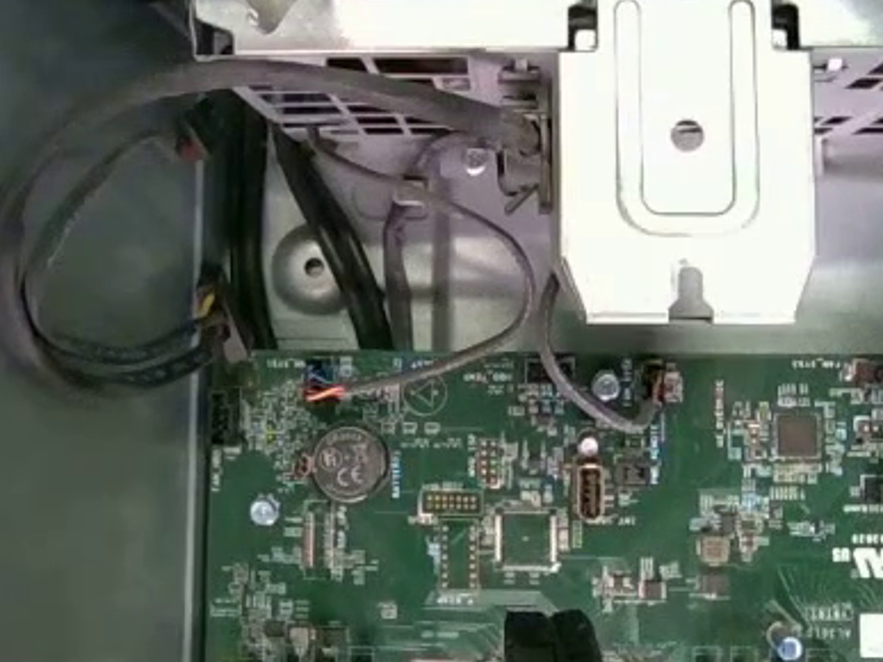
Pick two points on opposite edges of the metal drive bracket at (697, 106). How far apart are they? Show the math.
Real size: about 4.8 cm
Edge pixels: (557, 110), (808, 103)
Apparent size = sqrt((808 - 557)^2 + (110 - 103)^2) = 251 px
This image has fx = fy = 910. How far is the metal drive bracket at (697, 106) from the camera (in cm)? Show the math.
Distance = focal length * real size / apparent size = 910 * 4.8 / 251 = 17.4 cm
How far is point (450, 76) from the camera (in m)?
0.188
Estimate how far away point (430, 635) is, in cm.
24.6
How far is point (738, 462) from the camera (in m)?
0.246
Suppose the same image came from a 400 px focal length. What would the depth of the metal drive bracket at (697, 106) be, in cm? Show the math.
Distance = focal length * real size / apparent size = 400 * 4.8 / 251 = 7.6 cm
